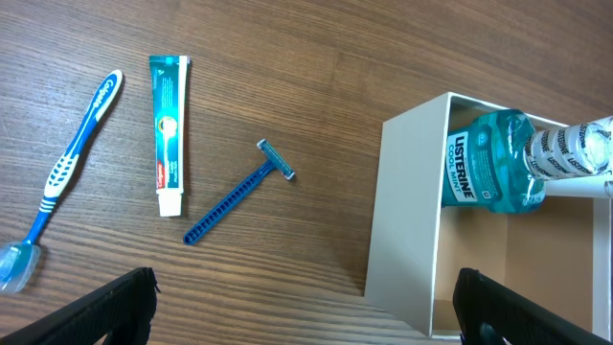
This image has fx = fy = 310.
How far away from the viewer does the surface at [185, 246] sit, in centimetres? 27.1 centimetres.
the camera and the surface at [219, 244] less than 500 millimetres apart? Yep.
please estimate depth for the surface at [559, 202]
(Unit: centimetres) 31.9 centimetres.
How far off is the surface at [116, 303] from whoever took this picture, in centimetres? 7.6 centimetres.
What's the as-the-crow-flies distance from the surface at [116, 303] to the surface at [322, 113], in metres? 0.269 metres.
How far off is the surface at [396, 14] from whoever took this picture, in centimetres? 35.9 centimetres.
